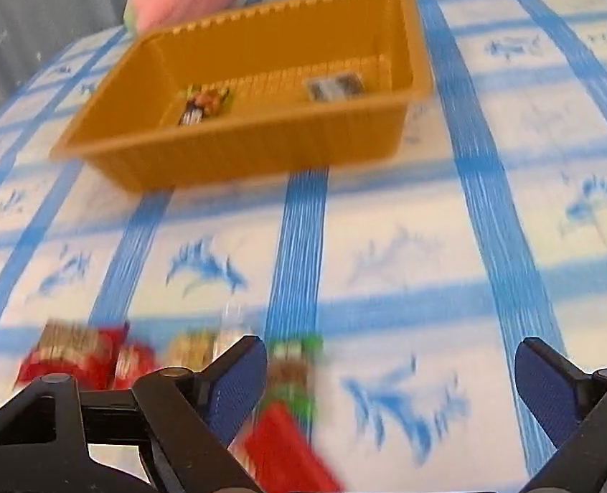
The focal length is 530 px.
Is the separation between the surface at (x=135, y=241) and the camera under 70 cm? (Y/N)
Y.

